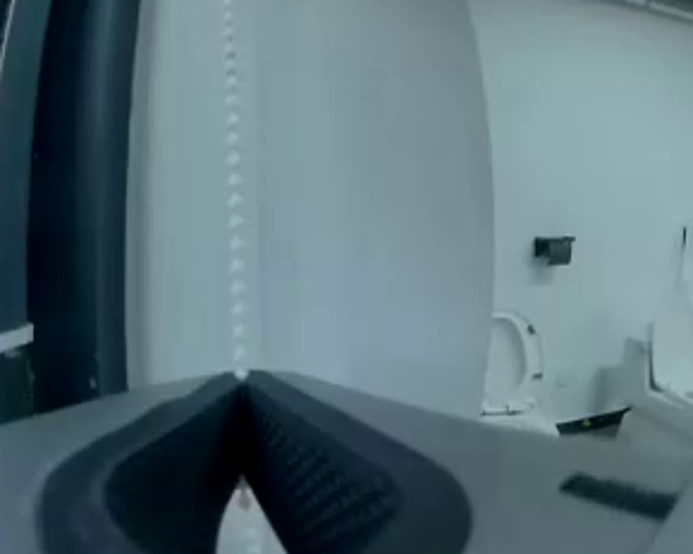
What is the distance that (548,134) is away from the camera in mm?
1833

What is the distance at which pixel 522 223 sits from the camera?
186.9cm

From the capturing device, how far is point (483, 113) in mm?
206

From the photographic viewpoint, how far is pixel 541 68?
1.78 m

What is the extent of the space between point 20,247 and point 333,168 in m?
0.18

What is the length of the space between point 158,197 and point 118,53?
0.10m

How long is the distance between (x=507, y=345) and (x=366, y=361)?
1601mm

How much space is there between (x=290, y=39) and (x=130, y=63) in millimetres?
108

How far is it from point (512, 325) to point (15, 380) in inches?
68.70

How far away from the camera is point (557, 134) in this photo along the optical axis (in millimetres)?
1837

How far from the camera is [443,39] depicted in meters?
0.20

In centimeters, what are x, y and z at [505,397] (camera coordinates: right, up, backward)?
(70.8, -53.6, -163.8)

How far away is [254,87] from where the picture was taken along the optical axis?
0.636 feet

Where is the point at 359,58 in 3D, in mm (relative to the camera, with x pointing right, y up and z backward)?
(14, 129, -196)

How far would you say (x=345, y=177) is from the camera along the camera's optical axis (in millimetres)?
206

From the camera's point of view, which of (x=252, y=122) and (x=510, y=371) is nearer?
(x=252, y=122)

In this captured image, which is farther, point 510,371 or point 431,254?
point 510,371

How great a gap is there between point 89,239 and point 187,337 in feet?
0.28

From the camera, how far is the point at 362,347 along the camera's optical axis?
22.1 centimetres

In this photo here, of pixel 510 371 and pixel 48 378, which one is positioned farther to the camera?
pixel 510 371

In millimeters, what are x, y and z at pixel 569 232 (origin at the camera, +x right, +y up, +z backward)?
(1196, 190, -1897)
